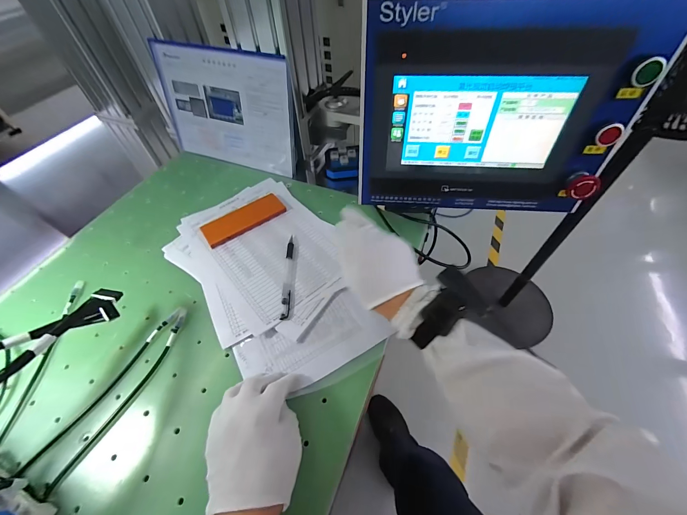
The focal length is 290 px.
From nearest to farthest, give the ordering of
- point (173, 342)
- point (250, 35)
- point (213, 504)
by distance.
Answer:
point (213, 504) → point (173, 342) → point (250, 35)

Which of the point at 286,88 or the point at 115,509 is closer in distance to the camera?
the point at 115,509

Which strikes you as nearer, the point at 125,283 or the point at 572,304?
the point at 125,283

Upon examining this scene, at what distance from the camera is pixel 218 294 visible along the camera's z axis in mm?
463

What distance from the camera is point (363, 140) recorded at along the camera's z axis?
0.422m

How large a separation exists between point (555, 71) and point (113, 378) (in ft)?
2.242

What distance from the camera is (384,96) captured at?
371mm

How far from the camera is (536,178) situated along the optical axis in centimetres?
43.9

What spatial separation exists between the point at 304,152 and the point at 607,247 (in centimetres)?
202.7

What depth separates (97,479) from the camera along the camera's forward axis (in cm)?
33.7

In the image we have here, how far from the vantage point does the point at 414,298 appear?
0.345m

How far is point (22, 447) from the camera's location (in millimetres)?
361

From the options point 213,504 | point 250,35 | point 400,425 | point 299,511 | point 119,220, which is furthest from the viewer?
point 400,425

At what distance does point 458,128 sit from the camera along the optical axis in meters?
0.395

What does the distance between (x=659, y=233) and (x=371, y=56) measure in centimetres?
203.7

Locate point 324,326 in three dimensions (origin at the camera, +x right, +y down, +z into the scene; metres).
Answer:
(-0.028, 0.101, 0.432)

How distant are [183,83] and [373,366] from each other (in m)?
0.650

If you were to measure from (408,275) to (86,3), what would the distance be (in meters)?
0.890

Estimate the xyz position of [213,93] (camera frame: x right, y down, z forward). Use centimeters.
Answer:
(-26.0, -32.6, 58.7)

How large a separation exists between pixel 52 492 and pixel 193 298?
0.258 metres

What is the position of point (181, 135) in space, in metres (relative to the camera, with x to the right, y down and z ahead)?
(-0.369, -0.279, 0.674)

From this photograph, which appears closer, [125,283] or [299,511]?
[299,511]

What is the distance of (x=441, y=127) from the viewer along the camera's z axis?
1.302 feet
